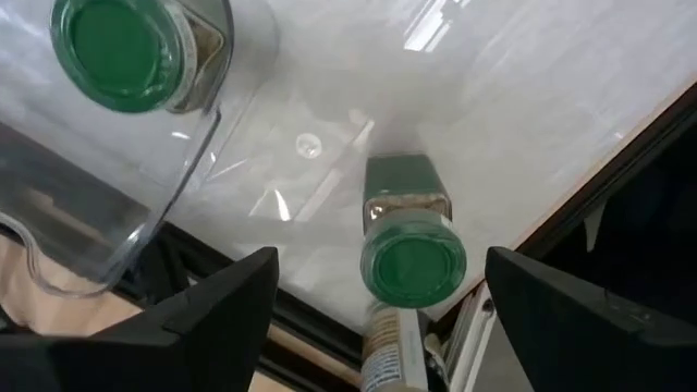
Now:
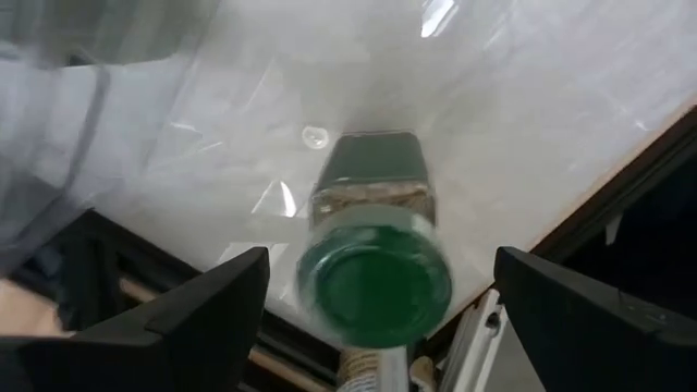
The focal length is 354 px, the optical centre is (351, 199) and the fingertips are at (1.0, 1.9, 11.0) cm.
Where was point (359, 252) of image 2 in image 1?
[406, 240]
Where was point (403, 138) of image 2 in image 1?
[421, 159]
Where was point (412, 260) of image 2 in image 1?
[442, 244]
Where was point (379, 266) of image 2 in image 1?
[419, 249]
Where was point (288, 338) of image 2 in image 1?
[316, 321]
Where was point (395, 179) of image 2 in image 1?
[423, 190]
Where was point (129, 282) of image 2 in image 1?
[193, 280]
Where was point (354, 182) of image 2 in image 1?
[393, 193]
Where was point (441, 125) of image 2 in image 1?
[448, 147]
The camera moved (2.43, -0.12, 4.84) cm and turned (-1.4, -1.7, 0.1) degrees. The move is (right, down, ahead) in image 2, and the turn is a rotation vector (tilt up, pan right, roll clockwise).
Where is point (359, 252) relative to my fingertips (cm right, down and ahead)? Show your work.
In image 1: (406, 240)
Lens distortion: small
Without the rotation = (406, 240) rotated by (1.4, 1.7, -0.1) degrees = (417, 231)
Shift in x = 417 - 359 = 58 px
Pixels from centre = 417 - 351 = 66 px
Depth = (focal length * move right - pixels from centre * move ahead) / shift = (354 * 2.43 - 66 * 4.84) / 58 = (860.22 - 319.44) / 58 = 540.78 / 58 = 9.3 cm
Right of the camera = (x - centre x) * depth / focal length = (359 - 351) * 9.3 / 354 = 0.2 cm
Down from the camera = (y - centre y) * depth / focal length = (252 - 199) * 9.3 / 354 = 1.4 cm
From the fingertips = (right, down, depth) - fingertips = (0.2, 1.4, 9.3) - (1.0, 1.9, 11.0) = (-0.8, -0.5, -1.7) cm
Between the fingers? maybe
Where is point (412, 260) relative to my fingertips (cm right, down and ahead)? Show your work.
In image 1: (442, 244)
Lens distortion: small
Without the rotation = (442, 244) rotated by (1.4, 1.7, -0.1) degrees = (453, 235)
Shift in x = 453 - 412 = 41 px
Pixels from centre = 453 - 351 = 102 px
Depth = (focal length * move right - pixels from centre * move ahead) / shift = (354 * 2.43 - 102 * 4.84) / 41 = (860.22 - 493.68) / 41 = 366.54 / 41 = 8.9 cm
Right of the camera = (x - centre x) * depth / focal length = (412 - 351) * 8.9 / 354 = 1.5 cm
Down from the camera = (y - centre y) * depth / focal length = (260 - 199) * 8.9 / 354 = 1.5 cm
From the fingertips = (right, down, depth) - fingertips = (1.5, 1.5, 8.9) - (1.0, 1.9, 11.0) = (0.5, -0.4, -2.1) cm
Between the fingers? maybe
